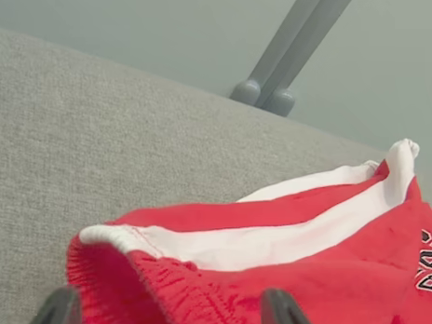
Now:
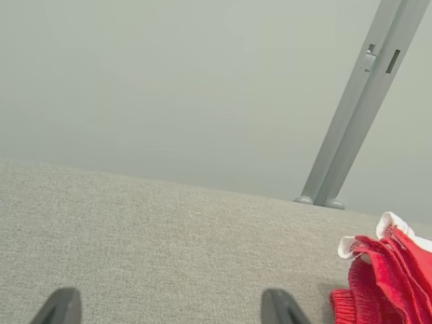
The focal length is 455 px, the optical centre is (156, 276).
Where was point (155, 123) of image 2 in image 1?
out of view
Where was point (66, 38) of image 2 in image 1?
out of view
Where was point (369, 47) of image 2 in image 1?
out of view
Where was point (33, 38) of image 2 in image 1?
out of view
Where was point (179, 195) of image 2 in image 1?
[80, 84]
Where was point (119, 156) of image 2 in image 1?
out of view
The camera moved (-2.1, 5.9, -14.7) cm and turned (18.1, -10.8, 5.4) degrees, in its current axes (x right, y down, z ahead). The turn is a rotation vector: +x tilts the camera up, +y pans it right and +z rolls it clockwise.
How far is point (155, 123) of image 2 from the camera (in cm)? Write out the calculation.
Match in image 1: out of view, so can't triangulate
Depth: about 74.4 cm
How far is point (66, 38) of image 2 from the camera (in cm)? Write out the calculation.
Match in image 1: out of view, so can't triangulate
Depth: about 66.6 cm
